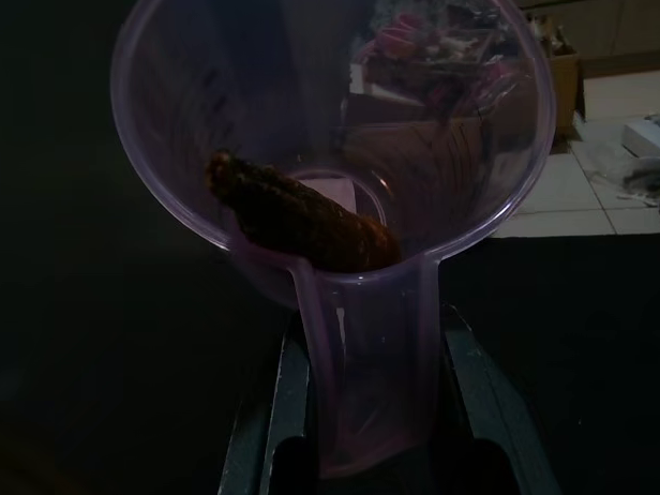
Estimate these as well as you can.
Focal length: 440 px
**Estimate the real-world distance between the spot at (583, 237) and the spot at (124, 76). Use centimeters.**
107.6 centimeters

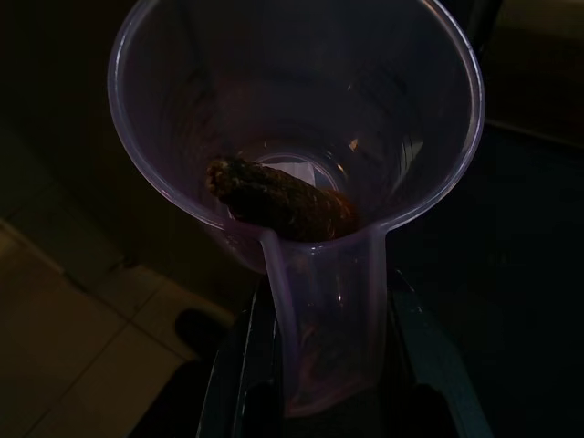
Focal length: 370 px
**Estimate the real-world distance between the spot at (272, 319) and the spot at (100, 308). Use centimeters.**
92.2 centimeters

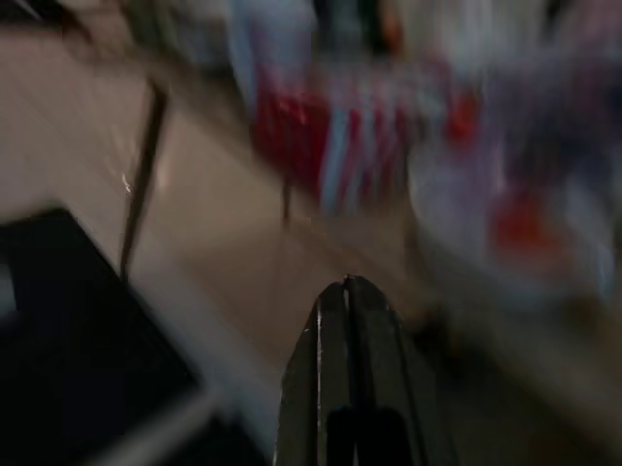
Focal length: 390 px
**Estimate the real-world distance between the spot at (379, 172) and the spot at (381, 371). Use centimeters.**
33.7 centimeters

